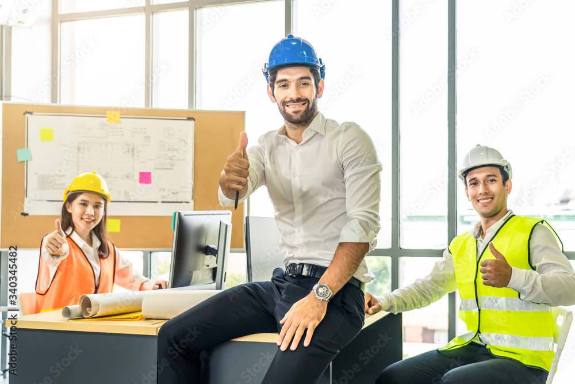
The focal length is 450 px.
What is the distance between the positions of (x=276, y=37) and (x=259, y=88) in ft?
1.52

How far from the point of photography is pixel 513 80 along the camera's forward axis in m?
3.43

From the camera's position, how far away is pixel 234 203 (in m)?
1.70

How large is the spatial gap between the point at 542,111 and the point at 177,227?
2855 millimetres

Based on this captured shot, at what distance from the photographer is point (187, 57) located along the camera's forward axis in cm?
405

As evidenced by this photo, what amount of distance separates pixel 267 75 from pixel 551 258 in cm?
151

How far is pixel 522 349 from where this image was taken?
6.63 feet

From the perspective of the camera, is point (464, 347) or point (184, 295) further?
point (464, 347)

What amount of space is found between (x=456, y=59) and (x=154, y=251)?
2.92 metres

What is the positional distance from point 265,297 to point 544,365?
1313 millimetres

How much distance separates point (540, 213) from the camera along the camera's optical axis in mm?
3330

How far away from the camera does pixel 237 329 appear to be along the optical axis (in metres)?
1.54

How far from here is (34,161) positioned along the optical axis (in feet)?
11.8

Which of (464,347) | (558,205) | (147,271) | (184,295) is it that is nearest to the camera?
(184,295)

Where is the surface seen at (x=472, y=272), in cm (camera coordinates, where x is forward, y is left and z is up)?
(228, -93, -40)

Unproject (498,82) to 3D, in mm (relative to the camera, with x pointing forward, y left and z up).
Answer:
(3463, -1609, 836)

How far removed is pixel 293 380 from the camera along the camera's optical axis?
1.29 m

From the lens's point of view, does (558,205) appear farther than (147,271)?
No

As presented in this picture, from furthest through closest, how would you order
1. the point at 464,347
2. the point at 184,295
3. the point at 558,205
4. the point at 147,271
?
the point at 147,271
the point at 558,205
the point at 464,347
the point at 184,295

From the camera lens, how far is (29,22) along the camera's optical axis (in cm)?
373

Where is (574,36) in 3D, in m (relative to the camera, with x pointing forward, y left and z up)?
(3.33, -2.10, 1.14)

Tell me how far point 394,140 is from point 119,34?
2691 mm
